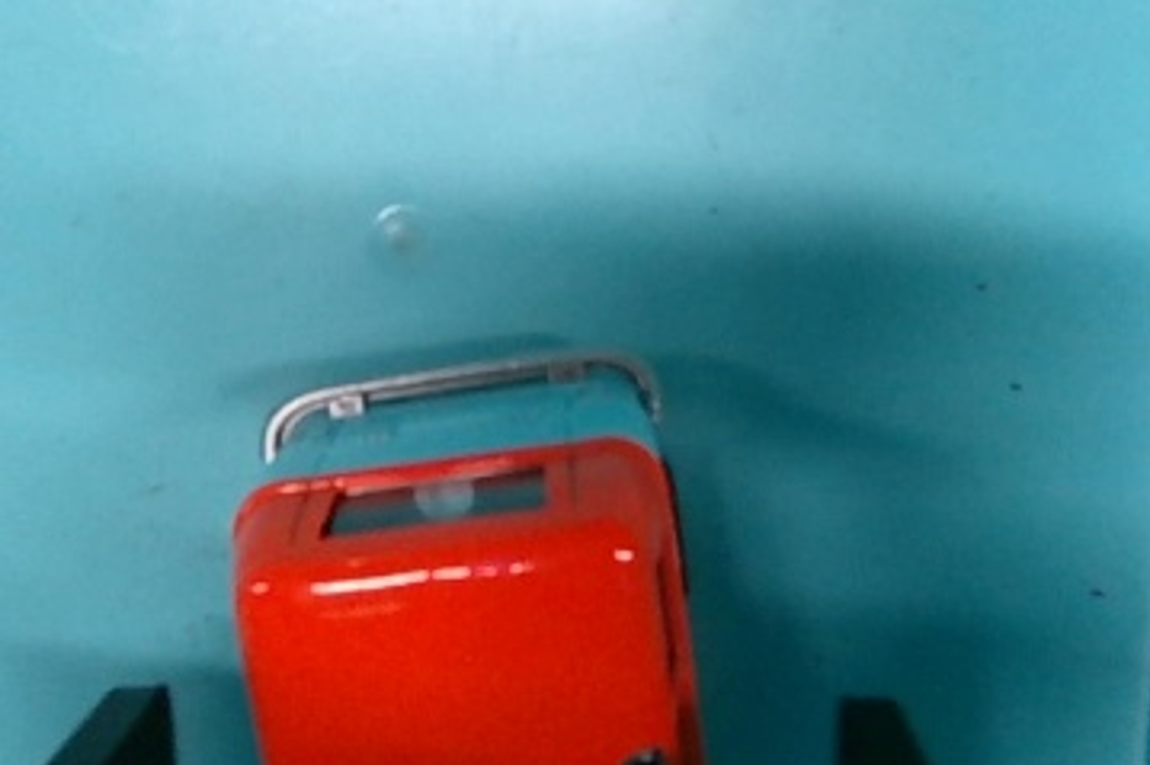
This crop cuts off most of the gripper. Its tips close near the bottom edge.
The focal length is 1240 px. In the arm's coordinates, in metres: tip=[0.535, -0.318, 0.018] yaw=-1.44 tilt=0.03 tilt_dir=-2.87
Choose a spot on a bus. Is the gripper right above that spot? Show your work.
Bus: pixel (478, 744)
Going straight down, the gripper lands at: (515, 737)
Error right in the picture ~ -0.002 m
Error up in the picture ~ 0.015 m
Picture right, in the arm's axes = (cos(yaw), sin(yaw)) = (cos(-1.44), sin(-1.44)) = (0.130, -0.991)
Picture up, in the arm's axes = (-sin(yaw), cos(yaw)) = (0.991, 0.130)
Move = error right * picture right + error up * picture up = -0.002 * (0.130, -0.991) + 0.015 * (0.991, 0.130) = (0.015, 0.004) m
Target = tip + move = (0.535, -0.318) + (0.015, 0.004) = (0.550, -0.314) m
Length of the move = sqrt(0.015**2 + 0.004**2) = 0.016 m
Lined up (within 0.02 m)? 0.016 < 0.02, so yes
